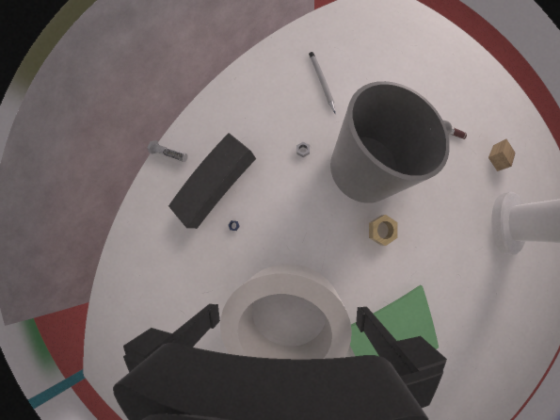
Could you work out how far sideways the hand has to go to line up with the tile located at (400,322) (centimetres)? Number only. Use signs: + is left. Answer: -12
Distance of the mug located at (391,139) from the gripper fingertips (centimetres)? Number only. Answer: 19
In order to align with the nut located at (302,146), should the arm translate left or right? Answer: right
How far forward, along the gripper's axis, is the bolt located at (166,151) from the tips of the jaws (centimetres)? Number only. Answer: 5
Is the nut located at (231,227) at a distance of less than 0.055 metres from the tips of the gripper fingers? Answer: no
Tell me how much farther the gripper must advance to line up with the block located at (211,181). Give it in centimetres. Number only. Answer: 3
